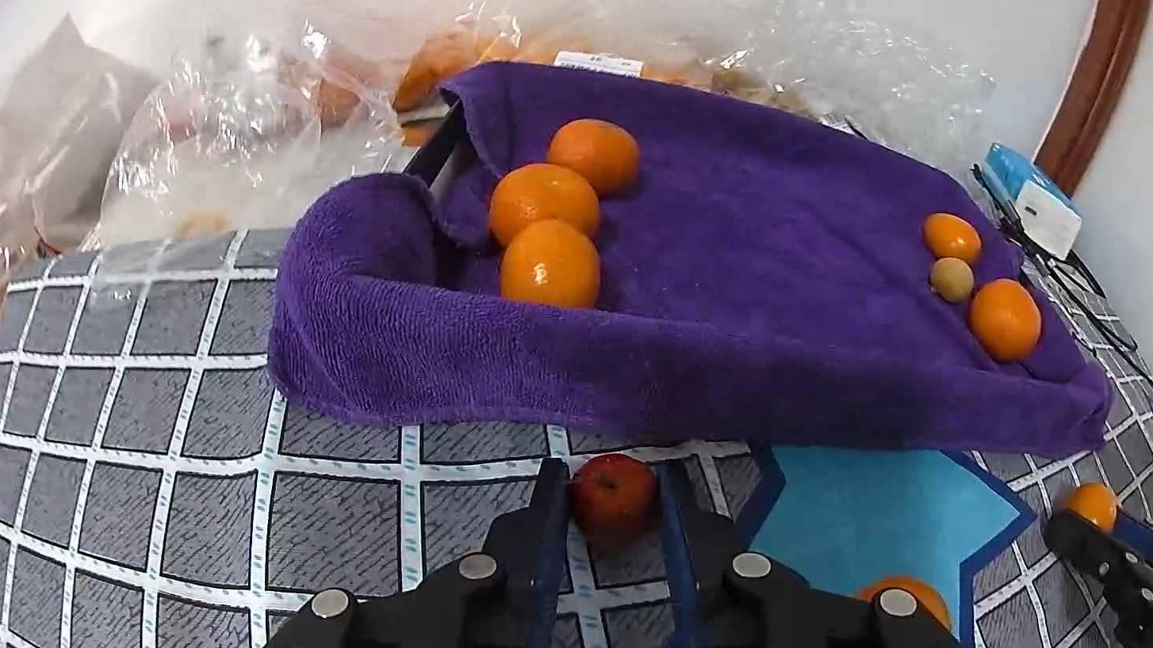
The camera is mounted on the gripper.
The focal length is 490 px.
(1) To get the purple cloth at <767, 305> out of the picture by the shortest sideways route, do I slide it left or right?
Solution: right
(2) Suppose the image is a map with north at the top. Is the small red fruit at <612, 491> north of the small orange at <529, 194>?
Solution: no
